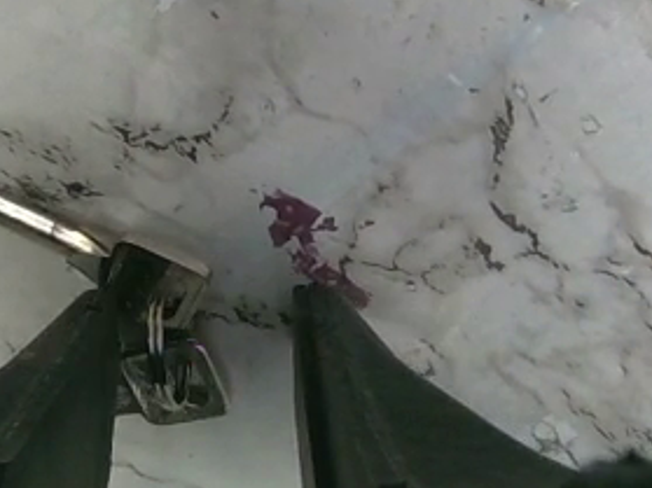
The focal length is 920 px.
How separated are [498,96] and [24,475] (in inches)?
3.43

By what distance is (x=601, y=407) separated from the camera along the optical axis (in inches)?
6.41

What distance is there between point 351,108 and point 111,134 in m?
0.04

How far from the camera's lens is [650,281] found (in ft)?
0.49

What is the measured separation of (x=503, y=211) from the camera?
14.5 centimetres

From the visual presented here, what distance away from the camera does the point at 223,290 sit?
0.497 ft

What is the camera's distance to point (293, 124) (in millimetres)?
138

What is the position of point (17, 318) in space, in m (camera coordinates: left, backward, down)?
(0.053, -0.154, 0.013)

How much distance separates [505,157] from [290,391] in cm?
5.5

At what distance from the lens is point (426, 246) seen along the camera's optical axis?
148mm

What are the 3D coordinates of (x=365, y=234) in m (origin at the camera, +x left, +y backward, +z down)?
(-0.006, -0.147, -0.002)

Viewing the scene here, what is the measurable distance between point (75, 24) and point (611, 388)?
0.349ft

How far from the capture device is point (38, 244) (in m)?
0.15

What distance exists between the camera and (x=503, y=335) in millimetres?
156

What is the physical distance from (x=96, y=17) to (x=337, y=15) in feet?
0.11

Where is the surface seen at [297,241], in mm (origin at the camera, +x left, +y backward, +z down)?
(5, -147, -1)

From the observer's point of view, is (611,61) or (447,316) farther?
(447,316)

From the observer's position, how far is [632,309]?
15.3 centimetres
